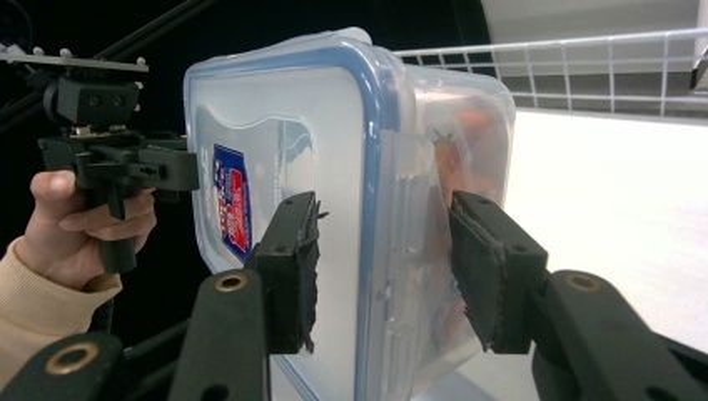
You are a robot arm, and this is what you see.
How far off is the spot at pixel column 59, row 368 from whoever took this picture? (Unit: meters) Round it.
Around 0.05 m.
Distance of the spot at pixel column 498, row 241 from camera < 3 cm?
No
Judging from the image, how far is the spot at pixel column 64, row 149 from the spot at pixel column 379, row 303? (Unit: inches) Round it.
It comes to 10 in.
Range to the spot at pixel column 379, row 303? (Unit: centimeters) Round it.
It's roughly 9 cm from the lens.
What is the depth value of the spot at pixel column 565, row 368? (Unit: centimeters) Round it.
Maybe 6 cm.
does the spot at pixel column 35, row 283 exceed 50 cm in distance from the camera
No
